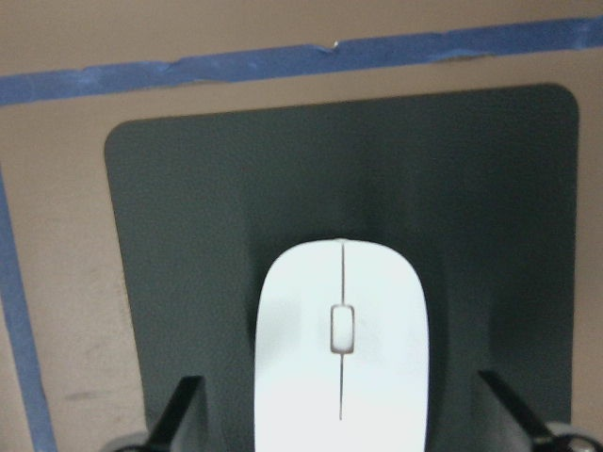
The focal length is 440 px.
Tell me the distance from the viewpoint to pixel <89, 209>. (in inches)
6.4 inches
Tell me which of pixel <104, 386> and pixel <393, 324> sits nearer to the lens.
pixel <393, 324>
What's the camera depth reading for pixel <138, 150>? (in inches)
6.2 inches
From the camera, how far is pixel <334, 294>? (in inches)
5.6 inches
Tell me how far into the scene pixel <275, 305> sits, measured from the camera. (in inches)
5.7 inches
